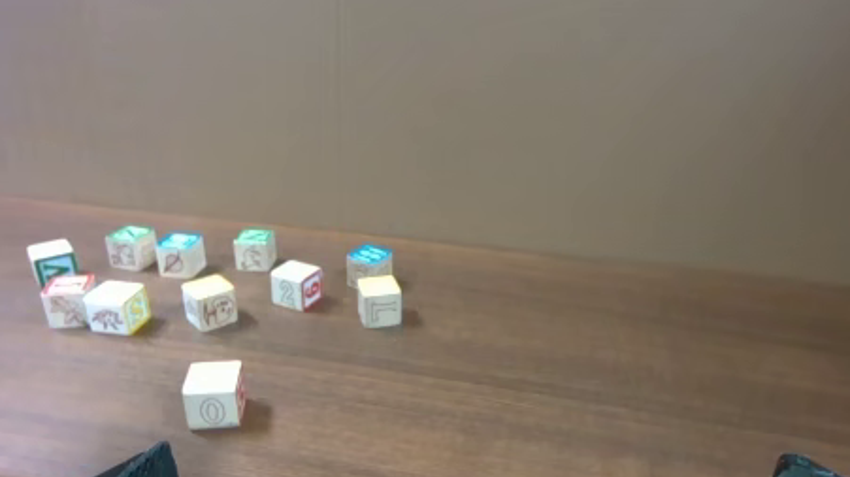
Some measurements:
If the camera pans right, will the pale cube @ (212, 391) drift toward the middle of the frame?
(A) yes
(B) no
B
Of the two sideways gaps around the pale cube @ (212, 391), is the gap to the left border the smaller one?
(A) no
(B) yes
B
